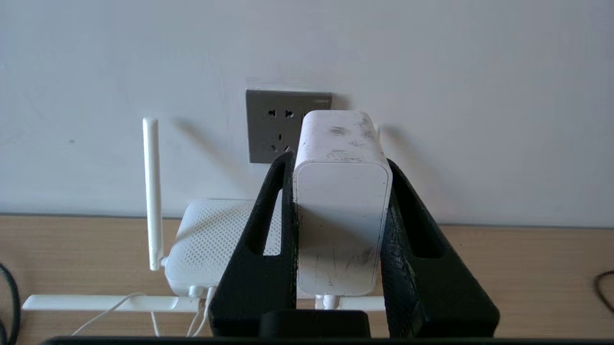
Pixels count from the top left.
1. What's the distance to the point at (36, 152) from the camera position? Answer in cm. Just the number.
35.0
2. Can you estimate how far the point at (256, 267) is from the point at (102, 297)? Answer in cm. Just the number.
32.2
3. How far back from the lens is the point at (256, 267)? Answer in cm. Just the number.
7.7
